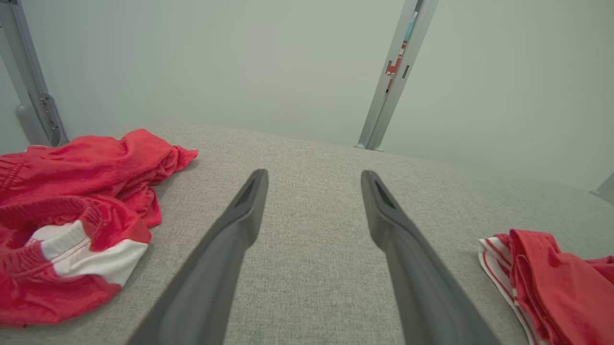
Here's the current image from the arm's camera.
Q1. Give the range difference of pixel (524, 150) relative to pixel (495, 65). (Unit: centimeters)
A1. From the camera, pixel (524, 150) is more distant than pixel (495, 65) by 13.8 cm.

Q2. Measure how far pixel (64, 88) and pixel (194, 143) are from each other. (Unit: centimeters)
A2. The real-world distance between pixel (64, 88) and pixel (194, 143) is approximately 66.6 cm.

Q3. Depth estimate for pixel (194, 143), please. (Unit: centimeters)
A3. The distance from the camera to pixel (194, 143) is 35.2 cm.

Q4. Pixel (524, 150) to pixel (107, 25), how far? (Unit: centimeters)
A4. Pixel (524, 150) and pixel (107, 25) sit about 130.2 cm from each other.

